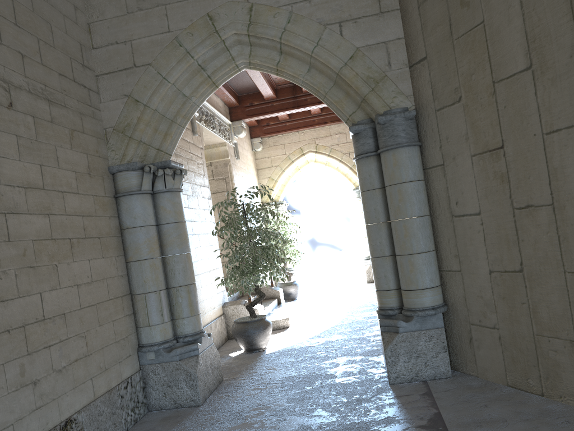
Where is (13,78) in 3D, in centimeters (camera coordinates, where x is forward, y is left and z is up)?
(259, 143, 83)

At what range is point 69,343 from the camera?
8.92 ft

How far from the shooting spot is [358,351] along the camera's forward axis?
425 cm

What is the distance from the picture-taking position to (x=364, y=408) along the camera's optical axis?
9.53 ft

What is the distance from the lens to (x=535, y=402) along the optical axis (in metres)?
2.61

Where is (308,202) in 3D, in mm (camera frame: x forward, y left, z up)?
(10999, -478, 804)

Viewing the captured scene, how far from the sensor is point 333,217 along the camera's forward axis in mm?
10934

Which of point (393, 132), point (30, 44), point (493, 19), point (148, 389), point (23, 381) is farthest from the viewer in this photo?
point (148, 389)

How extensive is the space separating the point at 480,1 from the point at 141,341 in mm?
2972

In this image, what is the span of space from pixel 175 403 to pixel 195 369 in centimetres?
27

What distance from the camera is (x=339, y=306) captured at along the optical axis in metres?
6.82

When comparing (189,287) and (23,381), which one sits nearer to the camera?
(23,381)

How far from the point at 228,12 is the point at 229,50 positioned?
253 mm

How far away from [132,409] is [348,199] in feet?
27.0

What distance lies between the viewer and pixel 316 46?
3.28 m

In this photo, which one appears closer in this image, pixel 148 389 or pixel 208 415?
pixel 208 415

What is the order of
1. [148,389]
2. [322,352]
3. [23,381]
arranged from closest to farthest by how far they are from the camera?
[23,381]
[148,389]
[322,352]

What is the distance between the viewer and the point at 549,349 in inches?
101

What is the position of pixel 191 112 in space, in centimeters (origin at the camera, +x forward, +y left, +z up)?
(364, 70, 92)

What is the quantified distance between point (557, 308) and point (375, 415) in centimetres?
111

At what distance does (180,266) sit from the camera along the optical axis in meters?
3.61

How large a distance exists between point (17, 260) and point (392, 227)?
86.9 inches
